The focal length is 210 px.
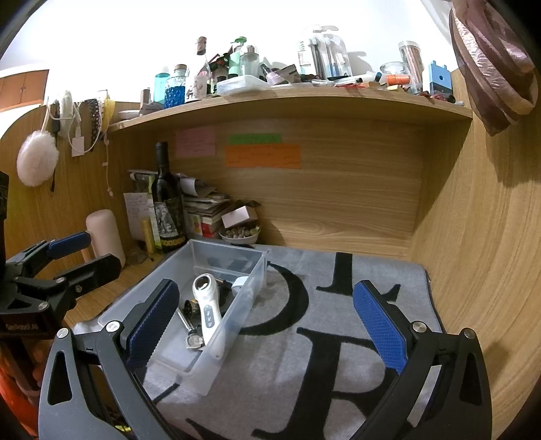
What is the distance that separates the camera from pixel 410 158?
1.320 feet

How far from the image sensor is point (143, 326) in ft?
0.224

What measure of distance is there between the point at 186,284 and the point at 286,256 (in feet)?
0.780

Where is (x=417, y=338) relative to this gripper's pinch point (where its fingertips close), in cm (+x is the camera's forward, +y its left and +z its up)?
(-7.5, -5.7, -0.7)

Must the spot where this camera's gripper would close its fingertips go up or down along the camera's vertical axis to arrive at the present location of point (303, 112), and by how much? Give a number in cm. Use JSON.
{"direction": "up", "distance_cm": 27.1}

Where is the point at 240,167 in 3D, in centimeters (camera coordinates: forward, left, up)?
(55.7, 6.9, 15.7)

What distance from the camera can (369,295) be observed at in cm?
9.0

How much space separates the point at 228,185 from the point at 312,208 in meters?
0.246

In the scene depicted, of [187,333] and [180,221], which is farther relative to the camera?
[180,221]

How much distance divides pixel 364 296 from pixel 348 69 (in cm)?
48.9

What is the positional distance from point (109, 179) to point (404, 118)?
726 mm

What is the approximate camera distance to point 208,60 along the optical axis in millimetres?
388

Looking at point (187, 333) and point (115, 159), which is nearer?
point (187, 333)

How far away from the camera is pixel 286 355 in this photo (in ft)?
0.816

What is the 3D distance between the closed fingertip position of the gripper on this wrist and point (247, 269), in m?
0.277

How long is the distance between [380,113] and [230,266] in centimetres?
42.8

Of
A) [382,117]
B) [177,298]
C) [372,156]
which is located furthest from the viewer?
[372,156]

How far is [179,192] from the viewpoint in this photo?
0.460 m

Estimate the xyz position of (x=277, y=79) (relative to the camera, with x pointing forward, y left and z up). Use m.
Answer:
(0.284, -0.020, 0.240)

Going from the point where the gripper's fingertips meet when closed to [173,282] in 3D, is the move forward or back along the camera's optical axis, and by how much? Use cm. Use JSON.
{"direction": "back", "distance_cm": 2.7}

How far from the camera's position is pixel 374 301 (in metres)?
0.085

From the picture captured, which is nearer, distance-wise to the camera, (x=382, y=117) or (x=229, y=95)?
(x=229, y=95)

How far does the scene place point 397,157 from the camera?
0.415 m

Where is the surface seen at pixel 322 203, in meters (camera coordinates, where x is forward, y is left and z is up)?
(0.522, -0.145, 0.055)

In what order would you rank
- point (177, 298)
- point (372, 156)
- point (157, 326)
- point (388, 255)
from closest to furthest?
point (157, 326) < point (177, 298) < point (372, 156) < point (388, 255)

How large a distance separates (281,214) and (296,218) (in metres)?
0.042

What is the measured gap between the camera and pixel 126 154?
19.06 inches
